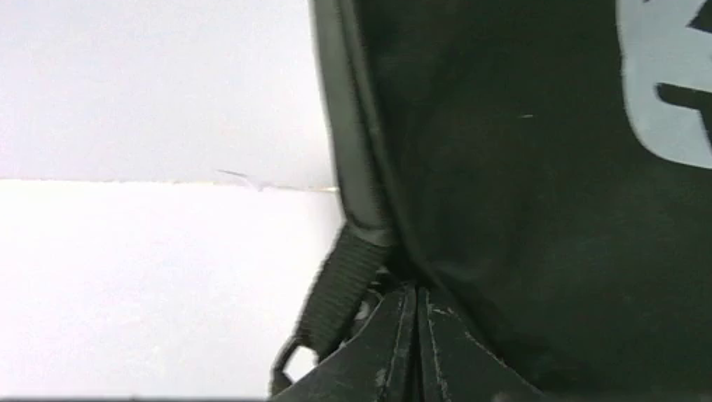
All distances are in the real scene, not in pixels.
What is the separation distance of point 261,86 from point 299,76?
0.047 meters

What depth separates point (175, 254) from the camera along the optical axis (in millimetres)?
841

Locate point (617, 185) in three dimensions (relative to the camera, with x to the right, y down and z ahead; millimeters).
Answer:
(86, -5, 191)

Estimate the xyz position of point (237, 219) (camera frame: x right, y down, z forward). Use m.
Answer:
(-0.162, 0.026, 0.876)

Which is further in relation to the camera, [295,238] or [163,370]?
[295,238]

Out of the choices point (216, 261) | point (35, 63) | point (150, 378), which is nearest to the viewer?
point (35, 63)

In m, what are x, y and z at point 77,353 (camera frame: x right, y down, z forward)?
(-0.334, 0.186, 0.770)

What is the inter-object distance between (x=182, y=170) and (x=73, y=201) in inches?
5.62

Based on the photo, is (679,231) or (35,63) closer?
(679,231)

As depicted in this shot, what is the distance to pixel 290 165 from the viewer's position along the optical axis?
0.881 metres

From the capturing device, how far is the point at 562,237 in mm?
184

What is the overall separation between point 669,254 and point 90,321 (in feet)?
2.449

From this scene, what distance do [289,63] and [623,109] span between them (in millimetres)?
555

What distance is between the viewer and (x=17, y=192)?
2.745 ft

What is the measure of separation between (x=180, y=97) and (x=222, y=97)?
0.155 ft

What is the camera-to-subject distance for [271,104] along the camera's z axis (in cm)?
76.7

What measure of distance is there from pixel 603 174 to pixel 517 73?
0.142 ft

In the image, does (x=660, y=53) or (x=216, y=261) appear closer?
(x=660, y=53)

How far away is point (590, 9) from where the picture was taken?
194 mm

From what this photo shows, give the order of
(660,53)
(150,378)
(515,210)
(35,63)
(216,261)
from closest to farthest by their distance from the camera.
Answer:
(515,210), (660,53), (35,63), (150,378), (216,261)

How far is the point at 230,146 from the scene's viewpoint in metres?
0.829

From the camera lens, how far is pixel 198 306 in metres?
0.819

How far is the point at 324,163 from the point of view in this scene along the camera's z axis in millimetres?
877
